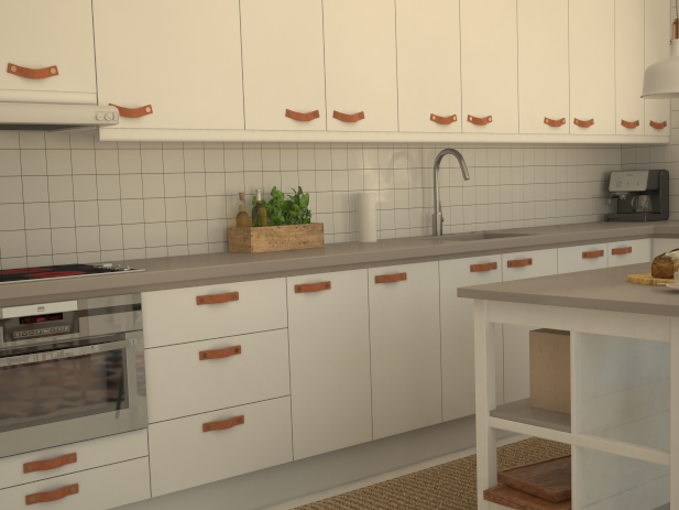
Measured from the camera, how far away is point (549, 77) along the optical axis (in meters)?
4.89

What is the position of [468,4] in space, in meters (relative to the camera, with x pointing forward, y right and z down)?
(4.49, 0.59, -1.14)

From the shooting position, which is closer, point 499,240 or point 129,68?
point 129,68

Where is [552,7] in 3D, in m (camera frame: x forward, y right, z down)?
(4.88, 1.06, -1.23)

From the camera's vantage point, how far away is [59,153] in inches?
142

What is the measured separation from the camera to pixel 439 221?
4.75 m

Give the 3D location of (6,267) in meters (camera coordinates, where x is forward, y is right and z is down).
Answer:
(3.48, -1.19, 0.04)

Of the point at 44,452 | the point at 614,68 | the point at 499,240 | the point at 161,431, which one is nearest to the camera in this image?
the point at 44,452

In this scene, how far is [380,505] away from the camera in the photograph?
11.8ft

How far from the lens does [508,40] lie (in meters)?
4.68

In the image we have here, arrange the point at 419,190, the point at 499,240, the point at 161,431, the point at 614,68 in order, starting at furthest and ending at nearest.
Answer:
the point at 614,68, the point at 419,190, the point at 499,240, the point at 161,431

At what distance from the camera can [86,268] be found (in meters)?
3.36

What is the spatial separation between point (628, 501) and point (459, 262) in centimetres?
146

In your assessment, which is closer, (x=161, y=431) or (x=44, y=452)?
(x=44, y=452)

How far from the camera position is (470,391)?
4.26 meters

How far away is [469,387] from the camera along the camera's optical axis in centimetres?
425

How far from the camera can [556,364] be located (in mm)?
2968

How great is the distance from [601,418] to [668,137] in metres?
3.18

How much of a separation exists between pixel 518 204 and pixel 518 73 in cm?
82

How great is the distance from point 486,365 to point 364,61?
1.62 meters

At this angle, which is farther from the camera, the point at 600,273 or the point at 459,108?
the point at 459,108

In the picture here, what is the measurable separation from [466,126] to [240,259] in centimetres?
144

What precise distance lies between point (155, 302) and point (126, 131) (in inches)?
24.4
